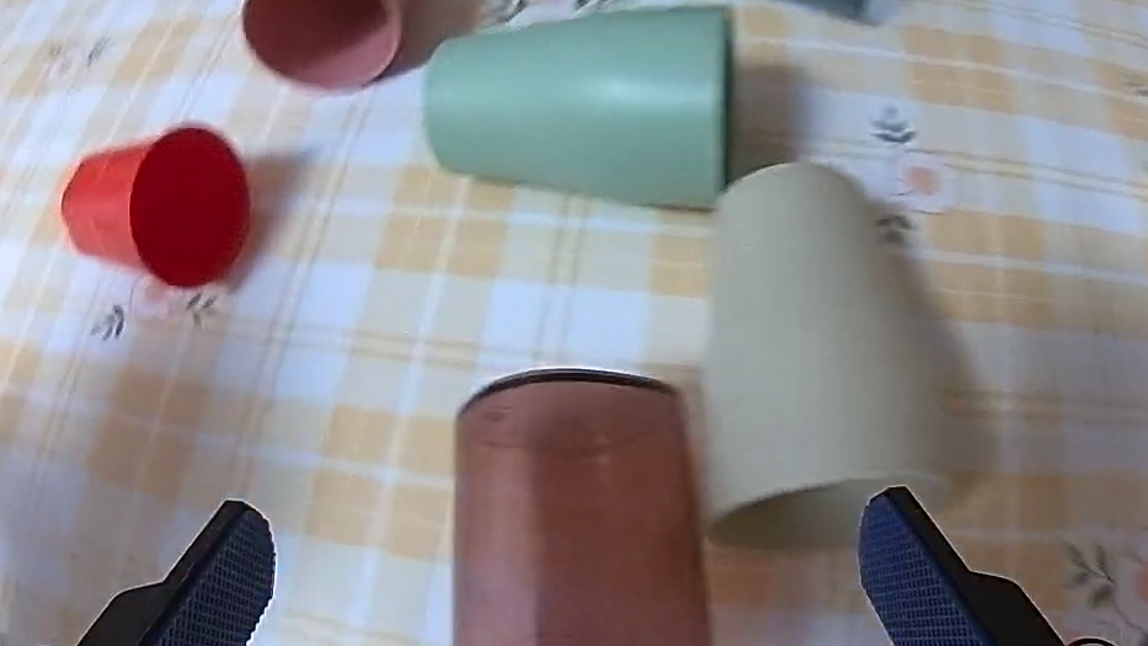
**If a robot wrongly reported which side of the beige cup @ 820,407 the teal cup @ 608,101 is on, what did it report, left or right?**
right

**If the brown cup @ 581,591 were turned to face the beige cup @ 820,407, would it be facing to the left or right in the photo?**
right

